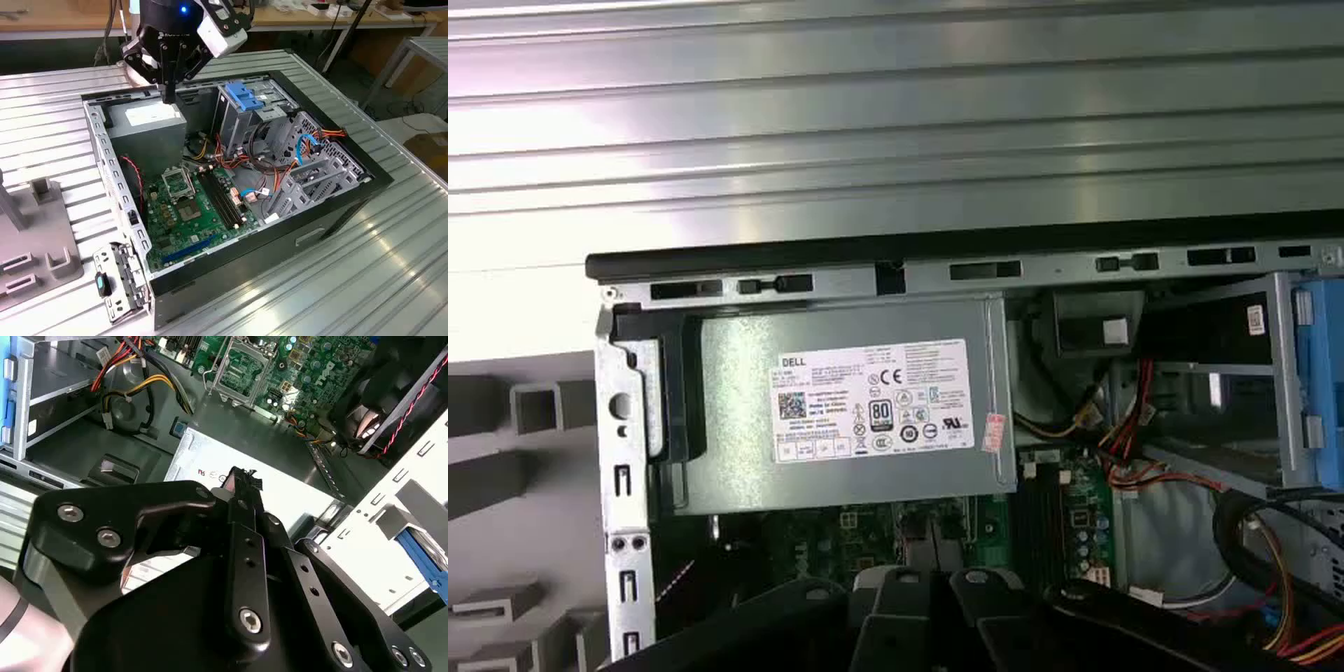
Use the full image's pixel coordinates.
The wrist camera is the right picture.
Tell me the distance from the viewpoint to the power-supply box at pixel (x=852, y=406).
A. 0.21 m
B. 0.60 m
C. 0.36 m
D. 0.99 m
A
In this image, is the power-supply box at pixel (x=852, y=406) narrower than 0.047 m?
A. No
B. Yes
A
Length of the power-supply box at pixel (x=852, y=406) (longest side)?
A. 0.06 m
B. 0.12 m
B
